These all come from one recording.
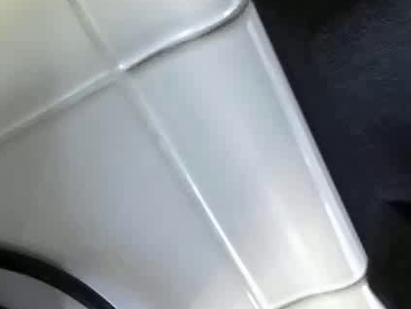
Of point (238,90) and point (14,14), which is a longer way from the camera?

Point (238,90)

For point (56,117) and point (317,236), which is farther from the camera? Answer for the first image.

Point (317,236)

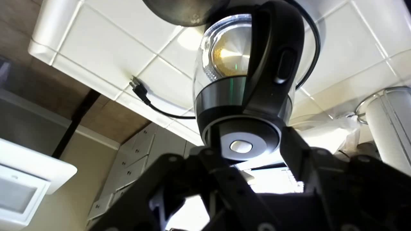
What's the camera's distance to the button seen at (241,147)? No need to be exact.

298 millimeters

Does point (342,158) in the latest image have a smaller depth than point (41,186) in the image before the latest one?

No

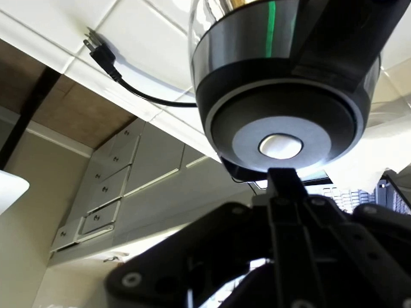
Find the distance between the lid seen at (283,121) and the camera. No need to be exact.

181 millimeters

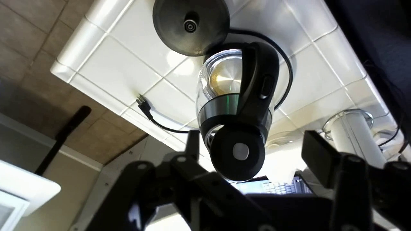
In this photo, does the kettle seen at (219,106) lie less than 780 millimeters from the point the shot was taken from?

Yes

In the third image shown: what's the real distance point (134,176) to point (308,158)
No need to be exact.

1493 millimeters

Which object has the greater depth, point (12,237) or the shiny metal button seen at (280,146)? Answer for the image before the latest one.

Point (12,237)

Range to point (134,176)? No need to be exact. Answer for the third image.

1634 millimeters

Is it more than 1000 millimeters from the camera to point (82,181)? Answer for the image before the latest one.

Yes

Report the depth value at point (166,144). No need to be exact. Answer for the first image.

294 millimeters

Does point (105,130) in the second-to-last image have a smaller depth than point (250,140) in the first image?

No

